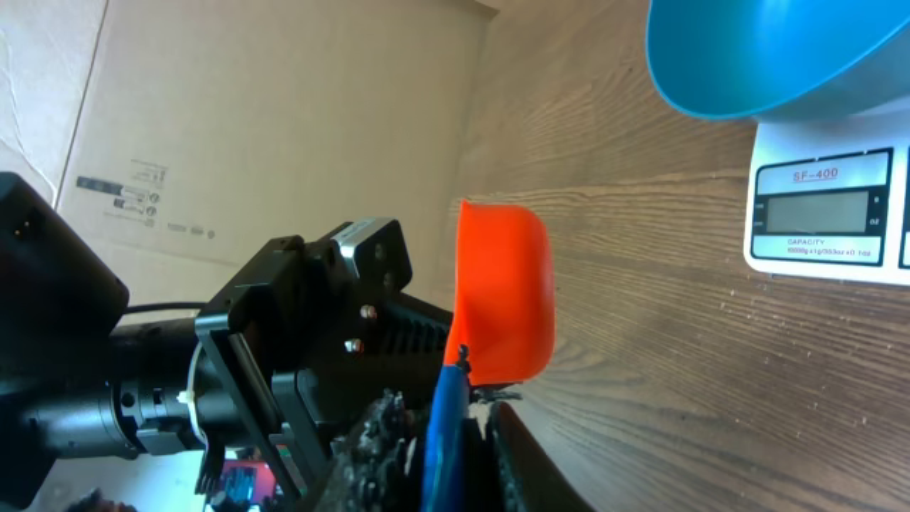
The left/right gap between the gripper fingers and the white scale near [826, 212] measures nineteen centimetres to the right.
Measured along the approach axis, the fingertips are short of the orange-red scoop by five centimetres.
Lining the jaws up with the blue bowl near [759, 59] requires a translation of eighteen centimetres to the right and six centimetres up.
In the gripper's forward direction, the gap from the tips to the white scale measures sixteen centimetres.
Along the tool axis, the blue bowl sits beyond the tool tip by twenty-two centimetres.
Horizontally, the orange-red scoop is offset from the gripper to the right.
